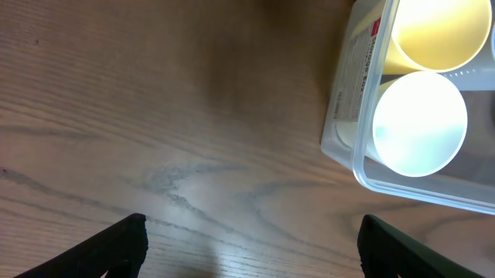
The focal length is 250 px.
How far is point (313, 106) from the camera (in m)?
0.265
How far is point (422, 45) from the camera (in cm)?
20.8
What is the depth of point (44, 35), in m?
0.230
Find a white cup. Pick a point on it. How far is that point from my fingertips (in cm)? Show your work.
Where the fingertips would meet: at (247, 231), depth ≈ 9.5 cm
White cup: at (419, 124), depth ≈ 19.2 cm
Ahead = object depth - fingertip depth = 19.2 - 9.5 = 9.7 cm
Right of the fingertips ≈ 13.1 cm
Down from the fingertips ≈ -4.7 cm
Distance = sqrt(ahead^2 + right^2 + down^2) = sqrt(9.7^2 + 13.1^2 + (-4.7)^2) = 17.0 cm
